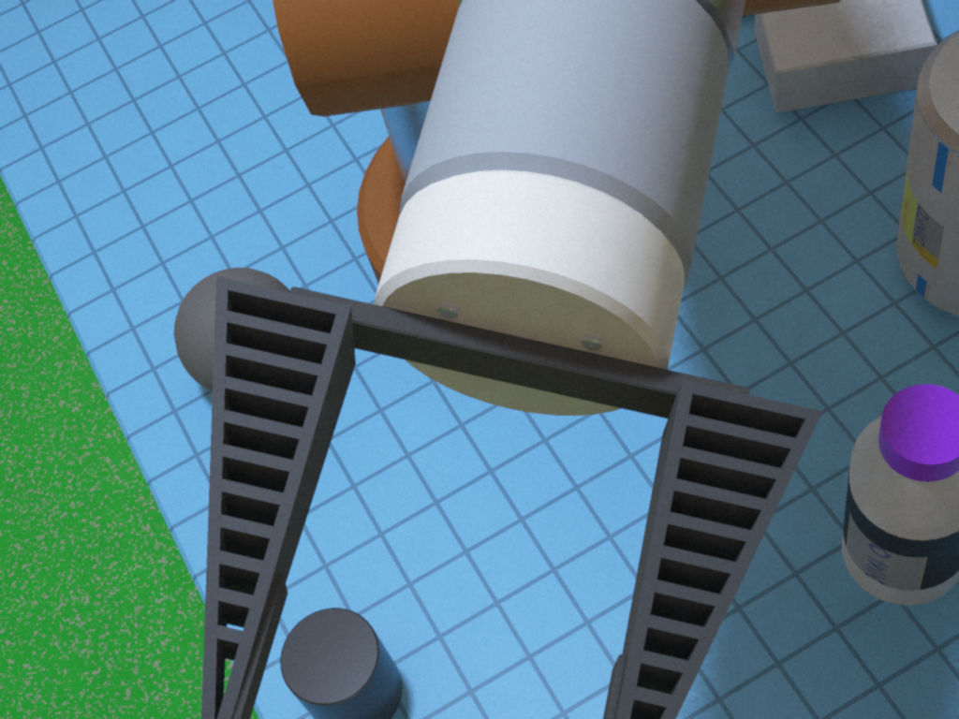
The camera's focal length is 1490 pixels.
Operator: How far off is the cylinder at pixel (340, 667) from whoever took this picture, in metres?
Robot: 0.545 m
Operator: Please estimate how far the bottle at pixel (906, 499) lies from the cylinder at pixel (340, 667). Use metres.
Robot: 0.210 m
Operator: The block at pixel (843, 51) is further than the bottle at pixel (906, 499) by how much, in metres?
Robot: 0.169 m
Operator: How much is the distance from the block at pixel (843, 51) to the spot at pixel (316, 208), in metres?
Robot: 0.254 m
